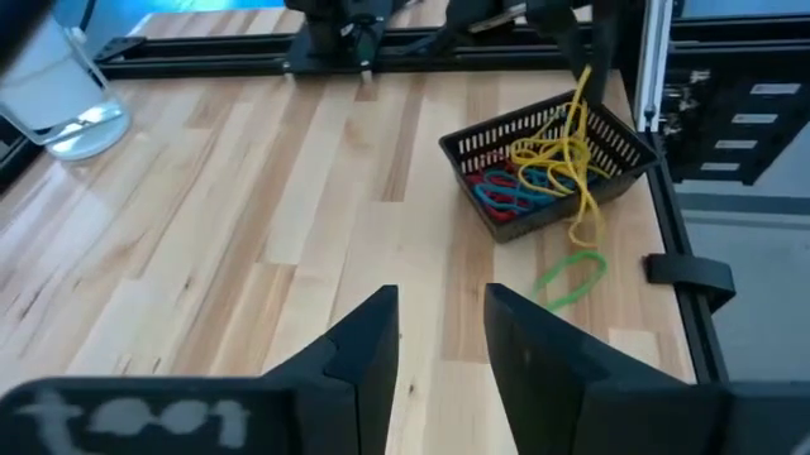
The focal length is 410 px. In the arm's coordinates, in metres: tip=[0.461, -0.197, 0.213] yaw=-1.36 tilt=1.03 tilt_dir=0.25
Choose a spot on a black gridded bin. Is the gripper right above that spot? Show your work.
Black gridded bin: pixel (476, 145)
Going straight down, the gripper lands: below the image
Error right in the image ≈ 0.043 m
Error up in the image ≈ 0.256 m
Image right, in the arm's axes = (cos(yaw), sin(yaw)) = (cos(-1.36), sin(-1.36)) = (0.209, -0.978)
Image up, in the arm's axes = (-sin(yaw), cos(yaw)) = (0.978, 0.209)
Move = error right × image right + error up × image up = 0.043 × (0.209, -0.978) + 0.256 × (0.978, 0.209) = (0.259, 0.011) m
Goal = tip + move = (0.461, -0.197) + (0.259, 0.011) = (0.720, -0.186) m
Distance to move = √(0.259² + 0.011²) = 0.259 m
Lined up (within 0.02 m)? 0.259 ≥ 0.02, so no
